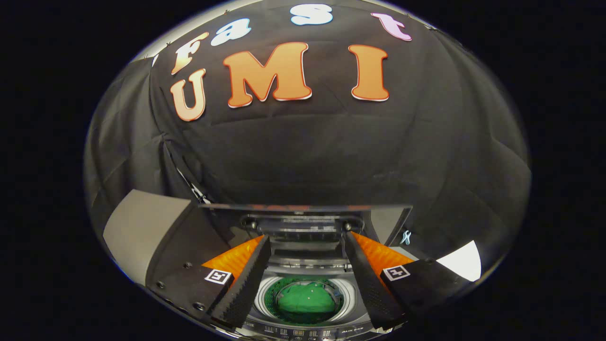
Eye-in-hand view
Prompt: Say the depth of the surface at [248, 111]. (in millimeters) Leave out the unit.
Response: 629

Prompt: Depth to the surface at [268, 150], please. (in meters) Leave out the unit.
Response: 0.745

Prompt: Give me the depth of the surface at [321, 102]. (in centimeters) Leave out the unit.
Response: 56.8

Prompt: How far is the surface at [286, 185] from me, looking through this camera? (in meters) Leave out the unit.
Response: 0.859

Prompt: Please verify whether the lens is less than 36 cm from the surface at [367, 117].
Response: No

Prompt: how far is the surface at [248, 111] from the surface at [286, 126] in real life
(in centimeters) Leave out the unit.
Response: 20.5

